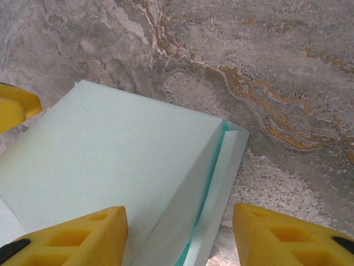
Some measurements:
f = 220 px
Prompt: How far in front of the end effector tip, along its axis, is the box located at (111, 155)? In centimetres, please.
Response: 4.2 centimetres along the approach axis.

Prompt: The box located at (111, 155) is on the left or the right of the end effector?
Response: That's left.

